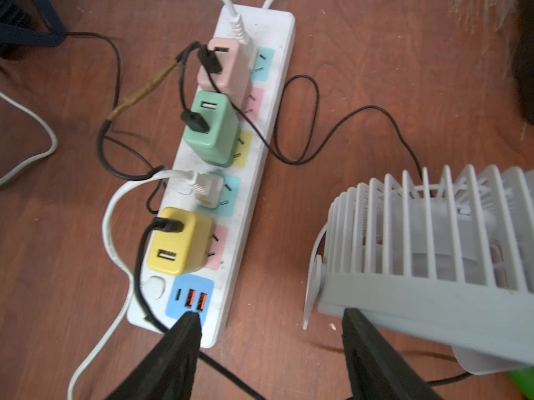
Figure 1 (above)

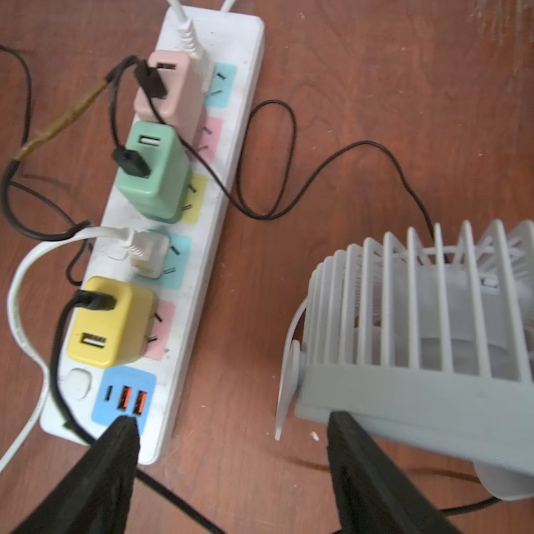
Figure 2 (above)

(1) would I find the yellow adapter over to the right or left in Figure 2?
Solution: Left.
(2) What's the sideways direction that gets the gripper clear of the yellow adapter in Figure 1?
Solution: Right.
